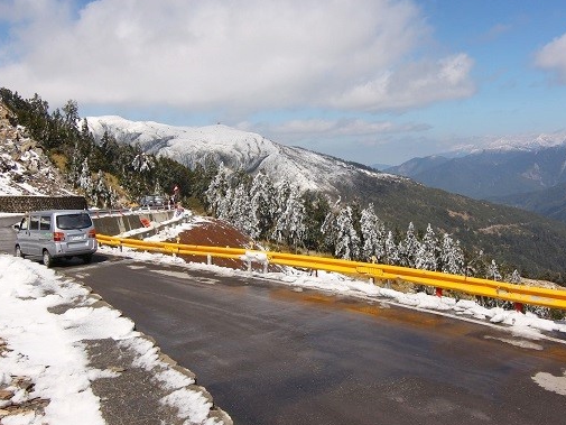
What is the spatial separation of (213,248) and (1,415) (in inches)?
566

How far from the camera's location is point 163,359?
7.38 metres

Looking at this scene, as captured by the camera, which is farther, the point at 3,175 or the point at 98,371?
the point at 3,175

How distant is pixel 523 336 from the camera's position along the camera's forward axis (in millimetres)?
8538

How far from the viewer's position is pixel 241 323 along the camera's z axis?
32.8ft

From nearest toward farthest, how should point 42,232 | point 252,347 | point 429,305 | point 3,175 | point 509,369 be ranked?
point 509,369 → point 252,347 → point 429,305 → point 42,232 → point 3,175

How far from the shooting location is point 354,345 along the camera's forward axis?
826cm

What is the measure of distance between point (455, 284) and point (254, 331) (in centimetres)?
491

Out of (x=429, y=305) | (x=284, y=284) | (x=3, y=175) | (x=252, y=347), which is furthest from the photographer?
(x=3, y=175)

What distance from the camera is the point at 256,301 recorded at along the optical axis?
12.3 meters

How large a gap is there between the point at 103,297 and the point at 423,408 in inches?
372

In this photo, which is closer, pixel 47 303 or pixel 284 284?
pixel 47 303

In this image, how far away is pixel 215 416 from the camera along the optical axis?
5.37m

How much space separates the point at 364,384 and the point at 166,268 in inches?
535

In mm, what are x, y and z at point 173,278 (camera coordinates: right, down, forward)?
(-3481, 2107, 16339)

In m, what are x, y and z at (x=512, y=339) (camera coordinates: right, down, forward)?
(3.83, 2.11, 8.40)

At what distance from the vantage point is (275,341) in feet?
28.4

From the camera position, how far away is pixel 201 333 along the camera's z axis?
30.6 ft

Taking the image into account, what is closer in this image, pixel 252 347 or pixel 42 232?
pixel 252 347

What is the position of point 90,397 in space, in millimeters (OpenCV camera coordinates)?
(-2280, 2193, 6116)

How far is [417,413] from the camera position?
5546mm

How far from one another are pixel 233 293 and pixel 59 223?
9976 mm

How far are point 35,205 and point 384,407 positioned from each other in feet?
187
